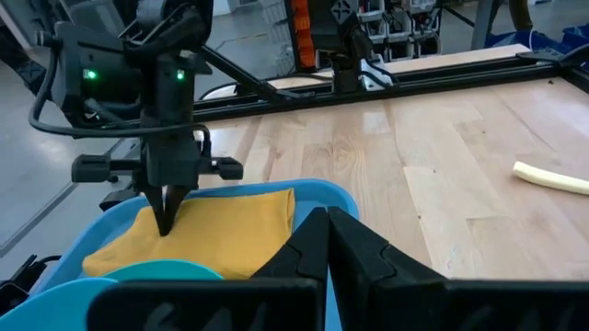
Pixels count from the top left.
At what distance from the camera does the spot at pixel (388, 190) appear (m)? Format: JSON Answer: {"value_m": 0.372}
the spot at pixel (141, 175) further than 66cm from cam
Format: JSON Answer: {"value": false}
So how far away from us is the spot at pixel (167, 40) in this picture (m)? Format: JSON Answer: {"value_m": 0.298}
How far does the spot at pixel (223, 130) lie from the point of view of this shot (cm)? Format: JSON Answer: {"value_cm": 58.9}
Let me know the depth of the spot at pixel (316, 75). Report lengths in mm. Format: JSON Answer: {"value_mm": 691}
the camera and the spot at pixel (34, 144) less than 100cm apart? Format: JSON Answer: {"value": false}
